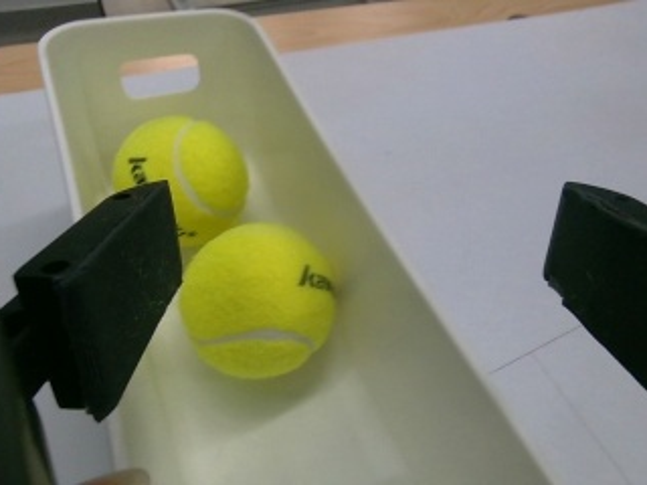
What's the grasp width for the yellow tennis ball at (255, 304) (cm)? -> about 6.4cm
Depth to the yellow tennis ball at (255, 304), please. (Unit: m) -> about 0.169m
